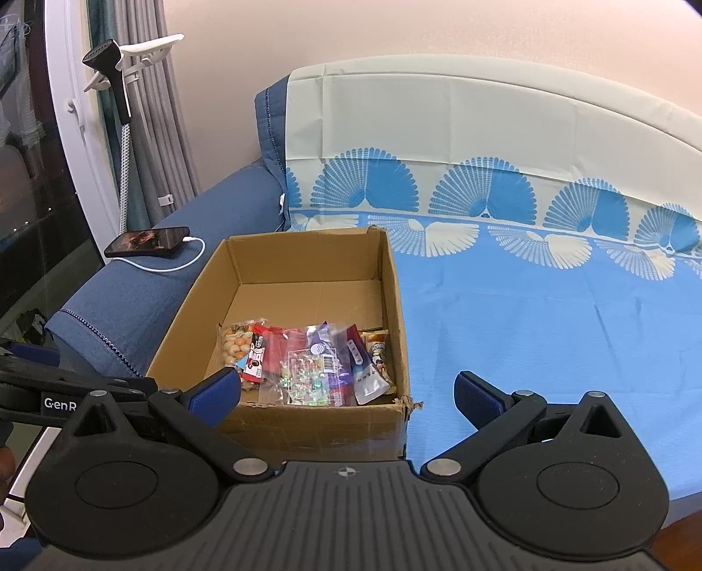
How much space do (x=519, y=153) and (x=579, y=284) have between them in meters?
0.34

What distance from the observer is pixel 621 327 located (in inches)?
17.72

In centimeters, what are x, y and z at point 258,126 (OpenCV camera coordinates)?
(-23.6, -43.9, 76.2)

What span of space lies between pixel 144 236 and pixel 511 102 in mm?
830

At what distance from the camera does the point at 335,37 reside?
2.388ft

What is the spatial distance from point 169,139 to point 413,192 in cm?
85.6

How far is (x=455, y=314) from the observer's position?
1.775 feet

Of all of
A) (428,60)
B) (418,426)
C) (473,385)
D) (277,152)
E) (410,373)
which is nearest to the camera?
(473,385)

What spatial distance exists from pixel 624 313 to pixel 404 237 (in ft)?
1.72

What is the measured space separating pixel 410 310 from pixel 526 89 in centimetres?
59.9

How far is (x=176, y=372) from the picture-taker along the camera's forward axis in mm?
366

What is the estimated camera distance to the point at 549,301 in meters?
0.53

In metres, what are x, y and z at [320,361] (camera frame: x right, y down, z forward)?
(-0.036, 0.087, 0.414)

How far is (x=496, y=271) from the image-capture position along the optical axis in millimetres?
623

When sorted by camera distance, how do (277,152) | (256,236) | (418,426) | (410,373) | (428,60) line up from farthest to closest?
(277,152) > (428,60) > (256,236) > (410,373) > (418,426)

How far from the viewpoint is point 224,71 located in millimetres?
857

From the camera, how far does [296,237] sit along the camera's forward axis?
1.817 feet

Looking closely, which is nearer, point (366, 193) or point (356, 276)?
point (356, 276)

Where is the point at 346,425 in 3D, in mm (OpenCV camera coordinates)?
(-2, 122, 288)

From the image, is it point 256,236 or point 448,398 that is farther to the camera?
point 256,236

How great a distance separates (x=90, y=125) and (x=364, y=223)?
1.04 metres

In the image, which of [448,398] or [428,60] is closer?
[448,398]

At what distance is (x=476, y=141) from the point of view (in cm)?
67.5
